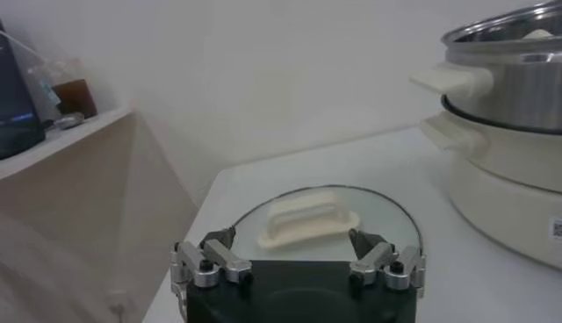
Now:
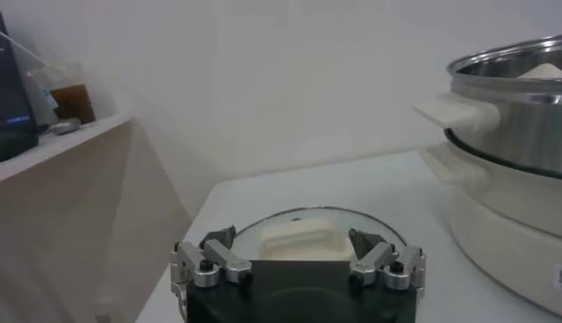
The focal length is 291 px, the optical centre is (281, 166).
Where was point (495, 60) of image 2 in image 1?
[489, 30]
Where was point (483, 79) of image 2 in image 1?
[476, 45]
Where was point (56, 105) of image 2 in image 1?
[59, 101]
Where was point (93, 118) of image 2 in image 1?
[95, 112]
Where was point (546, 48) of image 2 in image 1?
[538, 15]
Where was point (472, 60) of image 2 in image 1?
[466, 31]
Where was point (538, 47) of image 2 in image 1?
[531, 15]
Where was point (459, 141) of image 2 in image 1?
[455, 109]
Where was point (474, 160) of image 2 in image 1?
[471, 125]
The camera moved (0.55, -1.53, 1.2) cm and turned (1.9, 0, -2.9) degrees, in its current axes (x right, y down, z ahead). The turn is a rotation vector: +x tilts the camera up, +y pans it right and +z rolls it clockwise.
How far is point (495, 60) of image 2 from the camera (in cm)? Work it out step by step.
Match in image 1: (489, 30)
Lens distortion: small
With the camera's turn undone = (489, 30) rotated by (-1.9, 0, 2.9) degrees = (492, 52)
Shift in y = 52 - 60 = -8 px, too small to triangulate
Depth ≈ 36.1 cm
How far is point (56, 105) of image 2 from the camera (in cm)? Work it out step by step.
Match in image 1: (59, 101)
Lens distortion: small
With the camera's turn undone = (59, 101) rotated by (-1.9, 0, 2.9) degrees = (64, 100)
Shift in x = 64 - 56 = 8 px, too small to triangulate
Depth ≈ 60.7 cm
